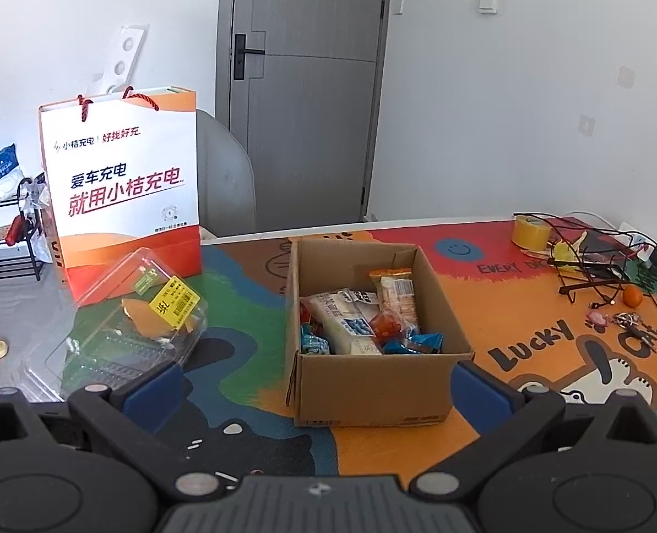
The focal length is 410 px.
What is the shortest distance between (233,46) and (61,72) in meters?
0.841

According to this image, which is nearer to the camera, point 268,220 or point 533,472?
point 533,472

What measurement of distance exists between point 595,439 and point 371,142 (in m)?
2.269

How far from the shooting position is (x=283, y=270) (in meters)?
0.612

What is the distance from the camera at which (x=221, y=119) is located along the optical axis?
1.867 m

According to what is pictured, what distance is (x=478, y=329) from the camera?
1.700 feet

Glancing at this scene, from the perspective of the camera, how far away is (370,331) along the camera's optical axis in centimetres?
40.1

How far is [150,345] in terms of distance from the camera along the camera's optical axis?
362mm

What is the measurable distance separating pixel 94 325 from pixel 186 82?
5.665 ft

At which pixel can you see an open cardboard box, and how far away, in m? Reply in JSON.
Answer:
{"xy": [372, 388], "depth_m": 0.331}

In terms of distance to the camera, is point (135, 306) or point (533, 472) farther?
point (135, 306)

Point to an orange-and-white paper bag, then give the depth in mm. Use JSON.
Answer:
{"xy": [124, 190], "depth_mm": 456}

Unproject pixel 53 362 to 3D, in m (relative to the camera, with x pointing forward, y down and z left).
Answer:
(0.274, 0.079, 0.224)

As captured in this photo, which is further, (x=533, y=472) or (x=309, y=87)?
(x=309, y=87)

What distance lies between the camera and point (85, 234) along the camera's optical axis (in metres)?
0.444

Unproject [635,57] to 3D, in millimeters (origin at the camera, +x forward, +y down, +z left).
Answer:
(728, -536, -794)

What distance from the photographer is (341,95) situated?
2.028 metres

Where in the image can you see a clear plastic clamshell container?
[129,333]

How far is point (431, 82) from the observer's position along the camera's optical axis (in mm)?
1623

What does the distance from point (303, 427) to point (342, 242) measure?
0.217 m
